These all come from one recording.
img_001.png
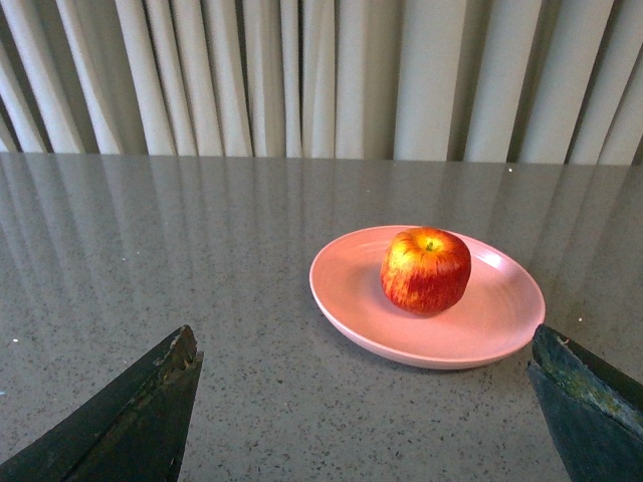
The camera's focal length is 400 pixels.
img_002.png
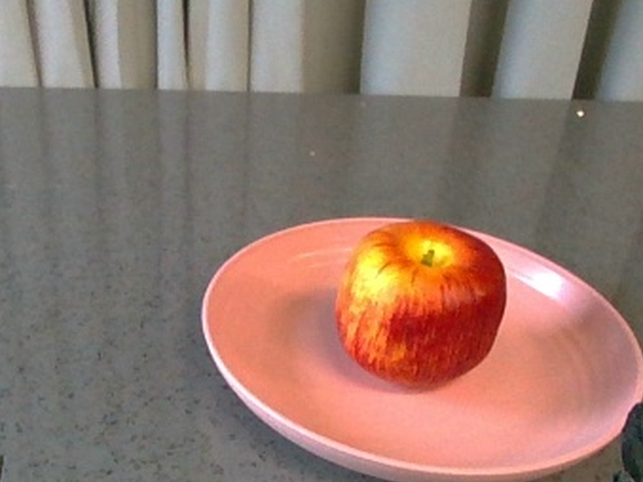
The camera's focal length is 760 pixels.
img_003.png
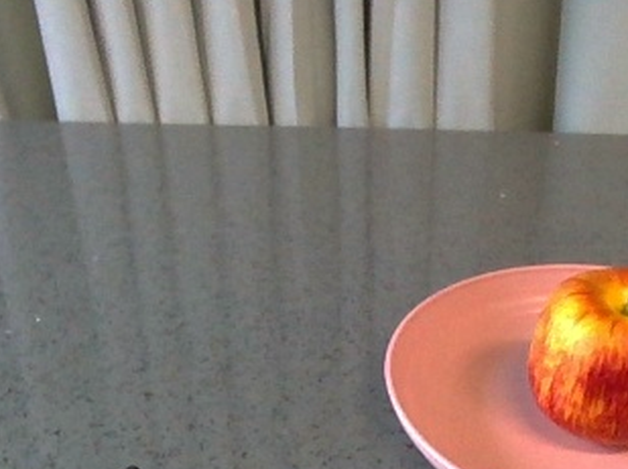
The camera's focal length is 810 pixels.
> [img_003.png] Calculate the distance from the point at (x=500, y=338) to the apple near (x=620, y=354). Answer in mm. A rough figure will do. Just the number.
110
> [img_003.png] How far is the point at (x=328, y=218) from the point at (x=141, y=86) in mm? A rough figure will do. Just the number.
277
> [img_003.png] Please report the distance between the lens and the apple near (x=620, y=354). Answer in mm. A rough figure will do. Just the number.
288
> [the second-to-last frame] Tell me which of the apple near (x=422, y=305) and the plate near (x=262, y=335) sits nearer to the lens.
apple
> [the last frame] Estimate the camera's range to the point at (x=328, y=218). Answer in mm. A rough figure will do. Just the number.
565
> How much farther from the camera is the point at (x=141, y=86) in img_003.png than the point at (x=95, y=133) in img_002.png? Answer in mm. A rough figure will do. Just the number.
142
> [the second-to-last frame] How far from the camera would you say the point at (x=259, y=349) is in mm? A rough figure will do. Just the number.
358
